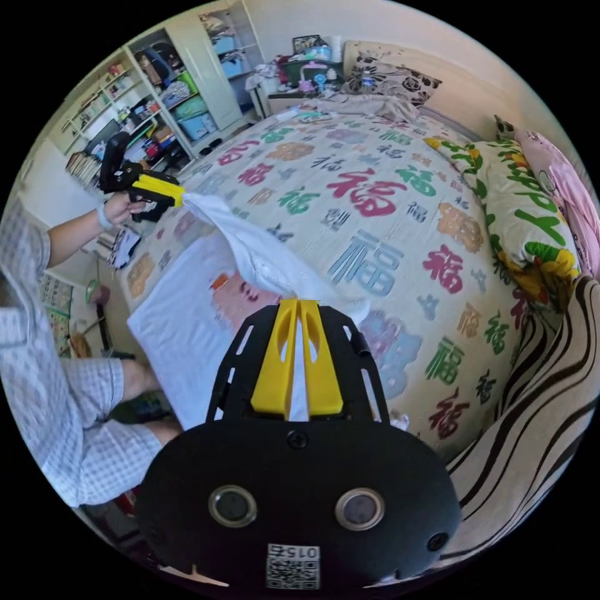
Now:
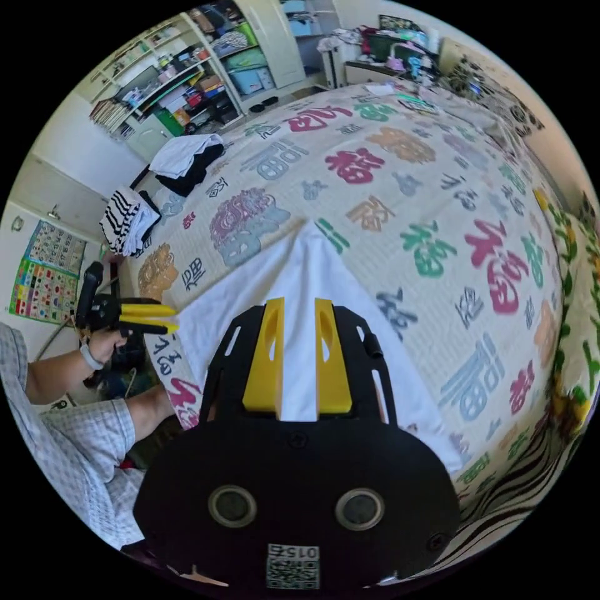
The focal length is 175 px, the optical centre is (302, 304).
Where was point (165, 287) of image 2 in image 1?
[146, 277]
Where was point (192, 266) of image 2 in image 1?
[164, 255]
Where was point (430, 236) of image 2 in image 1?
[298, 194]
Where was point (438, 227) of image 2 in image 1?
[305, 187]
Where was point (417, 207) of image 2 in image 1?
[291, 183]
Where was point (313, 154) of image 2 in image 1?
[232, 176]
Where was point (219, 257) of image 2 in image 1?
[180, 245]
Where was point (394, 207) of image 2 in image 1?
[276, 188]
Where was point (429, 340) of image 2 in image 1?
[304, 244]
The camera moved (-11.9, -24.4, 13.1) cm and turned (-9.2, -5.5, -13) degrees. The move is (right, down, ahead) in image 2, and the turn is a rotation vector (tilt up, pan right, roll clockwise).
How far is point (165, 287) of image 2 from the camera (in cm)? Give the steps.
Same point in image 1: (146, 277)
Lens distortion: too large to triangulate
Depth by eye ≈ 35.1 cm
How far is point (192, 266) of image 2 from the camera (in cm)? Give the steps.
Same point in image 1: (164, 255)
Lens distortion: too large to triangulate
Depth by eye ≈ 33.8 cm
